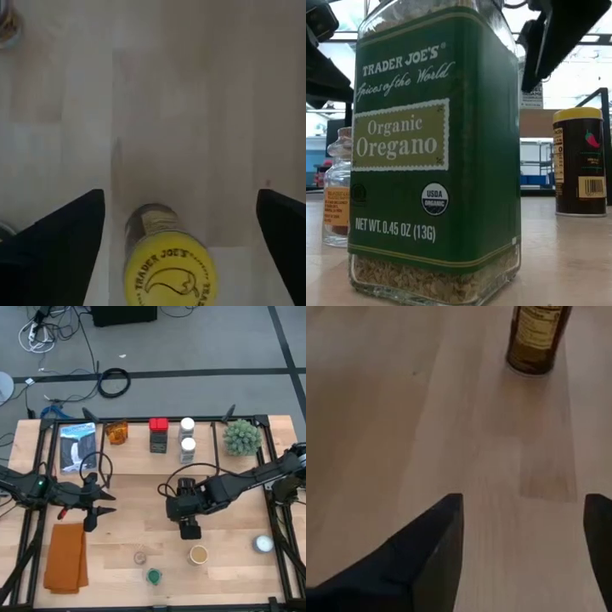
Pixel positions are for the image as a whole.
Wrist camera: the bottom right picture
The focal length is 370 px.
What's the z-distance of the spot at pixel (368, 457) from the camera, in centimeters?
29.0
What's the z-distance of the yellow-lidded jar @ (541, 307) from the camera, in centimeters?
29.6
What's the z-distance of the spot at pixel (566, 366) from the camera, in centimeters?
36.9
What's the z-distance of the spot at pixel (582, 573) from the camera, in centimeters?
24.2
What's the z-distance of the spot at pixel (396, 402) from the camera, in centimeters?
32.6
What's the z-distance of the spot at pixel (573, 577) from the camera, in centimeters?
24.0
